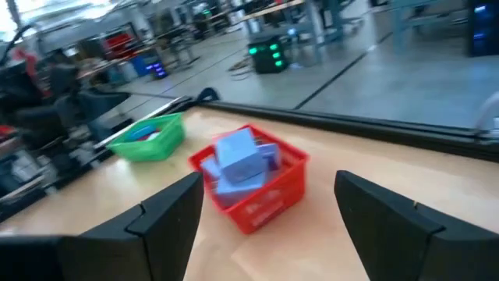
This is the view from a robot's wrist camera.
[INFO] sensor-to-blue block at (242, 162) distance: 269 mm.
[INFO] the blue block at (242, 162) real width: 44 mm.
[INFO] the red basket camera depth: 269 mm.
